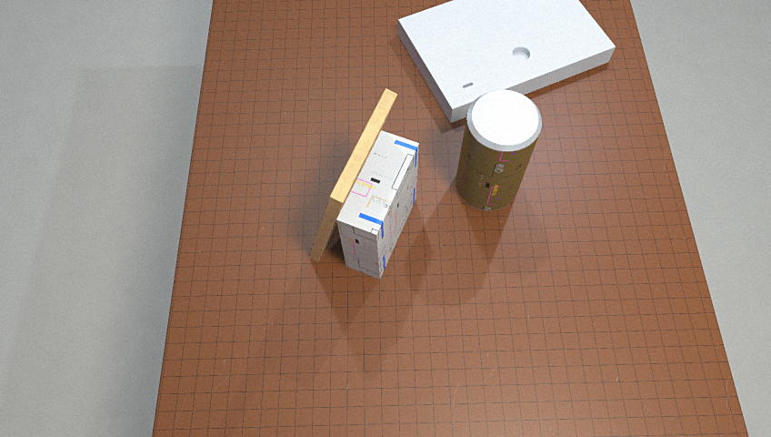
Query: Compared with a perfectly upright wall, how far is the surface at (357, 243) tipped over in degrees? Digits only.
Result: 0
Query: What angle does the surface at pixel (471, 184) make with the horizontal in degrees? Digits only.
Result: 90
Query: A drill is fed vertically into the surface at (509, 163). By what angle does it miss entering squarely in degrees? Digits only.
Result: 90
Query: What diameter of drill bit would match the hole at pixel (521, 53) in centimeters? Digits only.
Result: 2.1
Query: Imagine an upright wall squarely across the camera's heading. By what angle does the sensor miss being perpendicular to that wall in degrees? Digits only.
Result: 26
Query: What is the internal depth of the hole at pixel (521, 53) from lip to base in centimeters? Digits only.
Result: 0.9
